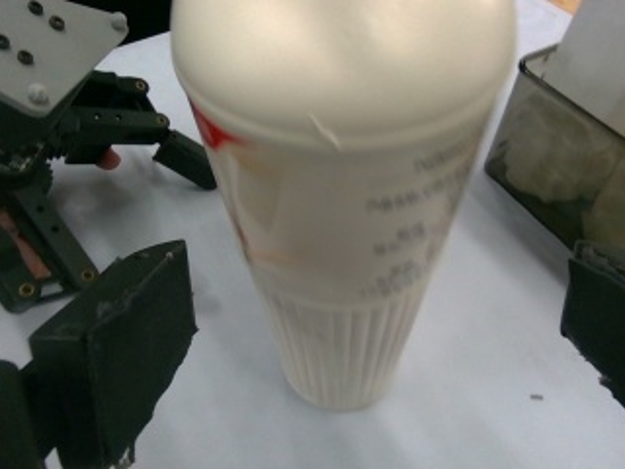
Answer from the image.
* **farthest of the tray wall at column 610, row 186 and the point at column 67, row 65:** tray wall at column 610, row 186
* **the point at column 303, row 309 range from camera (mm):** 123
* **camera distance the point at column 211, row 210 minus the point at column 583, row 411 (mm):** 79
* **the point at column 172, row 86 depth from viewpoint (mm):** 331
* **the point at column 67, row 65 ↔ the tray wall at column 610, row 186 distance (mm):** 230
